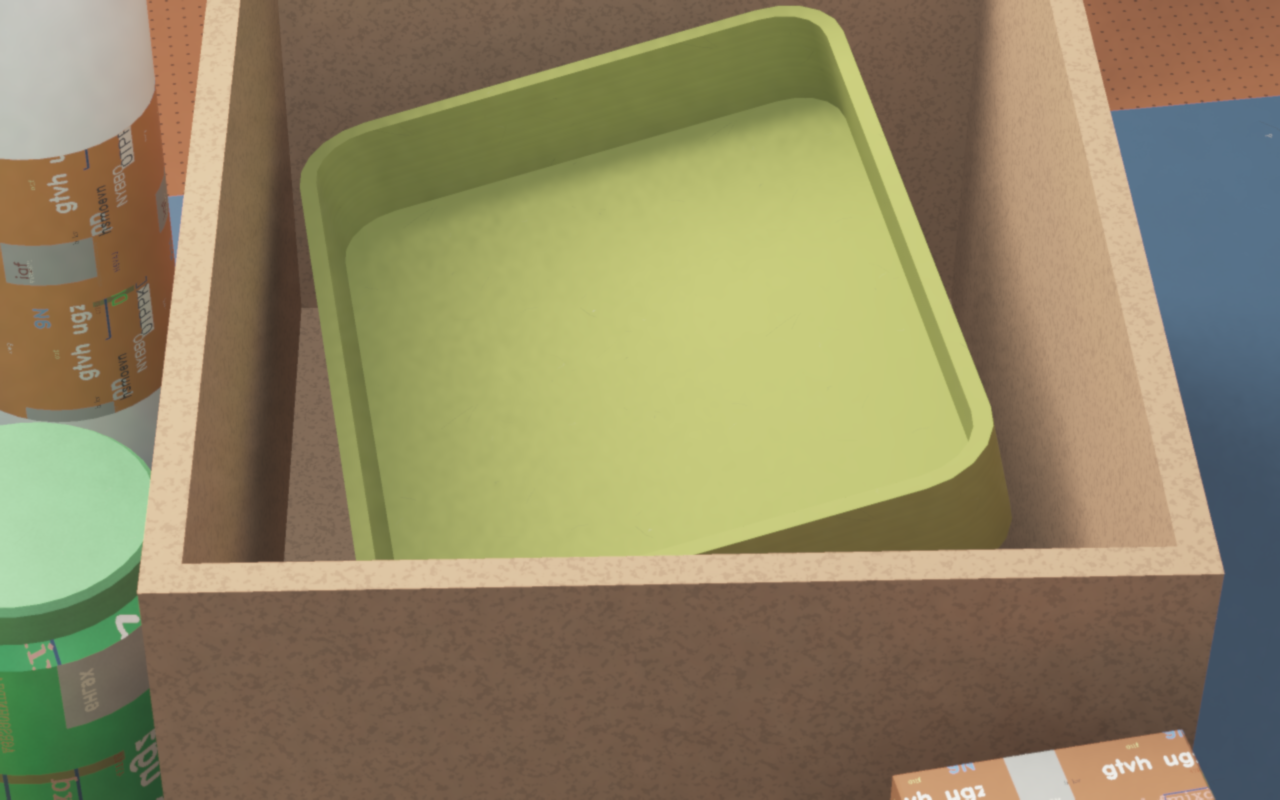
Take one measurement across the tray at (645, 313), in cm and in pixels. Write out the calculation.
True size ≈ 18.9 cm
Edges: (326, 362), (936, 270)
Apparent size = √((936 − 326)² + (362 − 270)²) = 617 px
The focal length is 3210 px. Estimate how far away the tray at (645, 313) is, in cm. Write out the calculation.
Distance from the camera = focal length × true size ÷ apparent size = 3210 × 18.9 ÷ 617 = 98.3 cm
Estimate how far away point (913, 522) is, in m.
0.90
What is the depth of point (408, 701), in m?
0.79
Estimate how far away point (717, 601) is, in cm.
77.1
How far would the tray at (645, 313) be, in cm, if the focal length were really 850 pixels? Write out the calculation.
Distance from the camera = focal length × true size ÷ apparent size = 850 × 18.9 ÷ 617 = 26.0 cm
